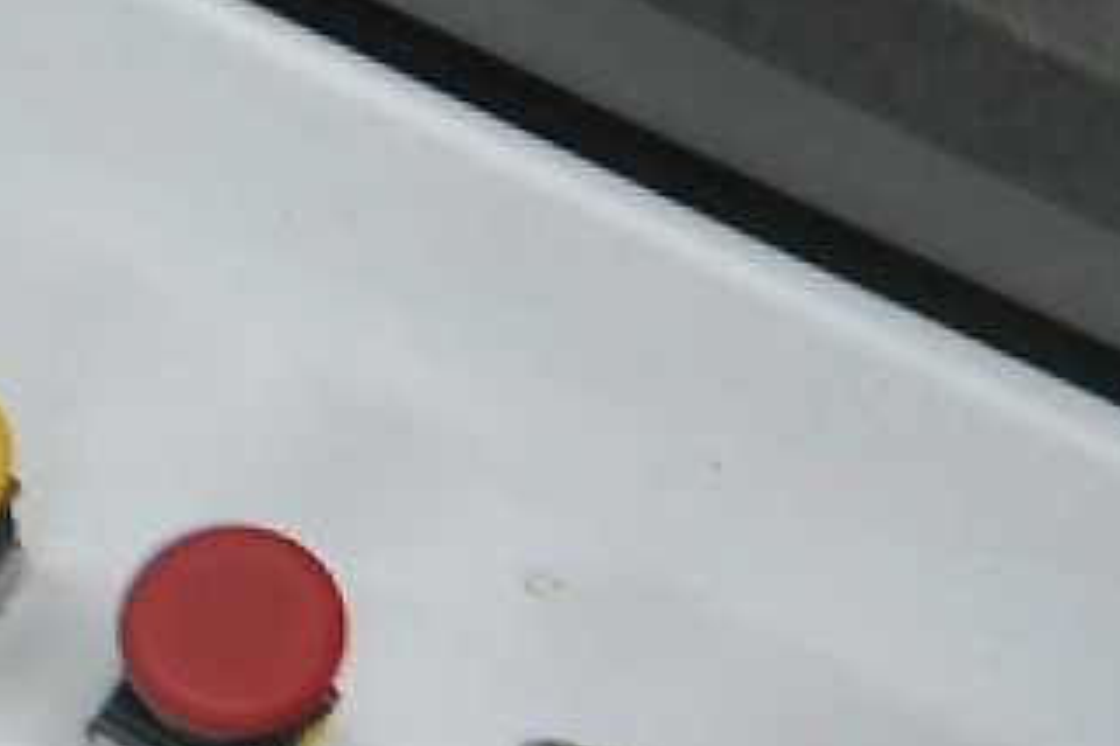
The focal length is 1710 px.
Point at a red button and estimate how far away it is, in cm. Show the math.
Pixel: (232, 614)
Edge pixels: (120, 632), (344, 632)
Size in the image = 344 - 120 = 224 px
Actual size: about 3.6 cm
Distance = focal length * actual size / size in the image = 1710 * 3.6 / 224 = 27.5 cm
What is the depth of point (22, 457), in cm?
36.3
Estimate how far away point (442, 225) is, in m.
0.413
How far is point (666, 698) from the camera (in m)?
0.379
